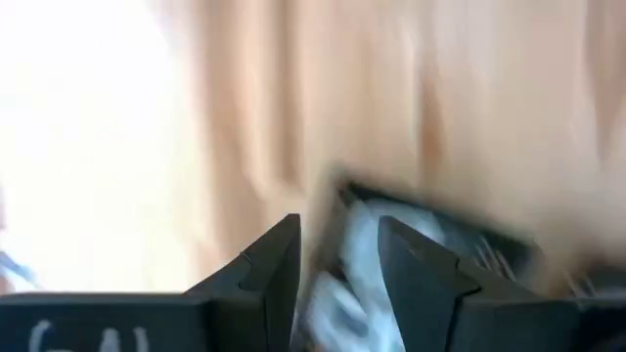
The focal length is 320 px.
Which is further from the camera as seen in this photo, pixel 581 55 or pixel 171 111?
pixel 171 111

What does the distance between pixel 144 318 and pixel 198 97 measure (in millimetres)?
251

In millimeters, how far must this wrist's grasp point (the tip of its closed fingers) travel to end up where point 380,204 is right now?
119

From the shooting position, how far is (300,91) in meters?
0.232

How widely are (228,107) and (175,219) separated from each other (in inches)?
4.43

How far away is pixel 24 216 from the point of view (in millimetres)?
341

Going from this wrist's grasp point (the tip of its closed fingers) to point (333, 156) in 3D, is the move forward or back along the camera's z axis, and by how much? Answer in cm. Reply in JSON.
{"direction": "forward", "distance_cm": 12.2}

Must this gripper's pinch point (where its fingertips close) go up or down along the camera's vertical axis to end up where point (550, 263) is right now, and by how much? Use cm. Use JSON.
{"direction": "down", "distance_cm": 3.4}

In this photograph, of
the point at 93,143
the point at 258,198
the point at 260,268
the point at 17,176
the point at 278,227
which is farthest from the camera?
the point at 17,176

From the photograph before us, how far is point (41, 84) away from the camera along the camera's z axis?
30.9cm

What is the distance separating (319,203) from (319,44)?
0.115 m

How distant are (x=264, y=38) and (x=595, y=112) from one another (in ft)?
0.713

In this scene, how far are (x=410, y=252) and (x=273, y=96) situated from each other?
187mm

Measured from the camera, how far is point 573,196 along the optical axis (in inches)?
7.46

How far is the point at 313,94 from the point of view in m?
0.230

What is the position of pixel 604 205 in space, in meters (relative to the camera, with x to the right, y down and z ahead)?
(0.172, 0.016, 0.186)

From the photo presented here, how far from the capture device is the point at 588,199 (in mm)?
188

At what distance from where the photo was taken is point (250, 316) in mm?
47

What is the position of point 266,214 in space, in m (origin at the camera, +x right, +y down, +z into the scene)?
(-0.039, 0.029, 0.254)

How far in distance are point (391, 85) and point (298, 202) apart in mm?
108

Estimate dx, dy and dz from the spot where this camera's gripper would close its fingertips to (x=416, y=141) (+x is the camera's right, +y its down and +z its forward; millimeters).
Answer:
(58, -44, 103)

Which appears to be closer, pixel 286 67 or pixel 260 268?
pixel 260 268

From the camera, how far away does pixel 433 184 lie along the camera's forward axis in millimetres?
213

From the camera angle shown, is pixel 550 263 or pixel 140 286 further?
pixel 140 286

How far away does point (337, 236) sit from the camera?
0.780ft

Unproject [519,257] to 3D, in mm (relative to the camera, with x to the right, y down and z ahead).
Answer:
(132, 51, 203)

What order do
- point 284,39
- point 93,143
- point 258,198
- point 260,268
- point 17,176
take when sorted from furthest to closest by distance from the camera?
point 17,176
point 93,143
point 258,198
point 284,39
point 260,268
